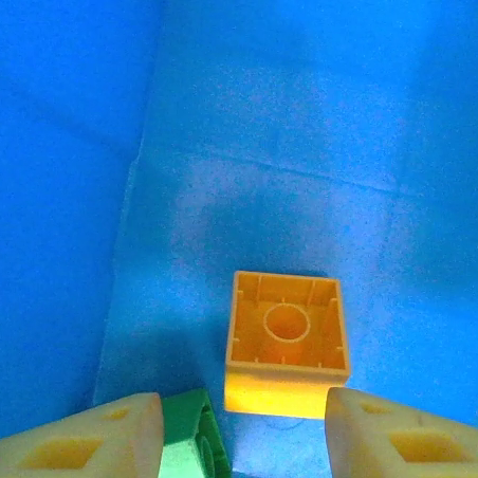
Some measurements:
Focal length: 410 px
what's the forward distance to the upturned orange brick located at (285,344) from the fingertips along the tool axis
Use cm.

Along where the gripper points, the separation between its tips and the upturned orange brick located at (285,344) is 2.4 centimeters.

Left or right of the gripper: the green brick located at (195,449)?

To line up with the green brick located at (195,449), the gripper must shift left.

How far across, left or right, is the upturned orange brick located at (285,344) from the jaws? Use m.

Measured left/right from the fingertips, the upturned orange brick located at (285,344) sits 0.011 meters to the right.

